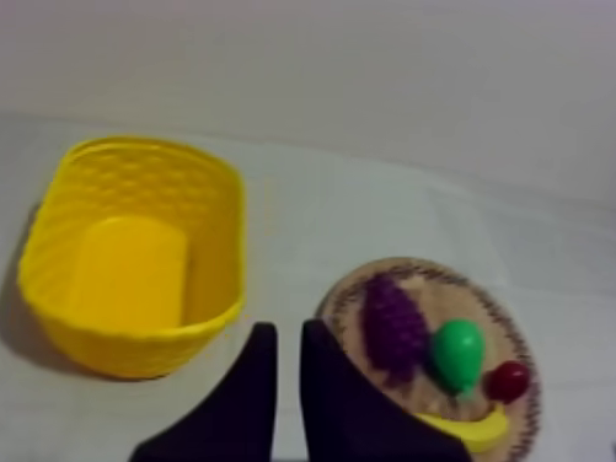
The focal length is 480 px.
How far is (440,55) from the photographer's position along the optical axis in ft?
2.184

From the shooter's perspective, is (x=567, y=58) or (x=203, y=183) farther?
(x=567, y=58)

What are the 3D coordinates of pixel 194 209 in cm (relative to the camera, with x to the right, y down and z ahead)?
(-12.9, -2.5, 53.2)

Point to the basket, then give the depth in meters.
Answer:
(135, 252), 0.509 meters

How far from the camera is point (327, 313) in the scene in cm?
53.7

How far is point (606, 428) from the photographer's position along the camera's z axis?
57.8cm

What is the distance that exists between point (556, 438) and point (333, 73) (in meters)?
0.603

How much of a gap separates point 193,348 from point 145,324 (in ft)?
0.345

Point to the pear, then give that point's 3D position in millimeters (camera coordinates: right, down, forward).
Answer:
(458,353), at (172, 139, 513)

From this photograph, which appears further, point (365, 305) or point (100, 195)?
point (365, 305)

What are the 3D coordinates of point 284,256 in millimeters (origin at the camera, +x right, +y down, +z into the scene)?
(-29, 31, 592)

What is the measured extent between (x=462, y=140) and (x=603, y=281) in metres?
0.419

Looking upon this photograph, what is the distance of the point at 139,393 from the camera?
16.26 inches

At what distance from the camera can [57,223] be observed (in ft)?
1.381

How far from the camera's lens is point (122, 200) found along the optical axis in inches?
20.26

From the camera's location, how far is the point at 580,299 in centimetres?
75.8

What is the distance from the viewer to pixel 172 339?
34.4 cm

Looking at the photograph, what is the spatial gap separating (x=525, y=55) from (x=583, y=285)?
43.4 cm

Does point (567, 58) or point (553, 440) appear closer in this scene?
point (553, 440)

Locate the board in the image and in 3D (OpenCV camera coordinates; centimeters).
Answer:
[344, 295], at (4.4, 7.7, 56.5)
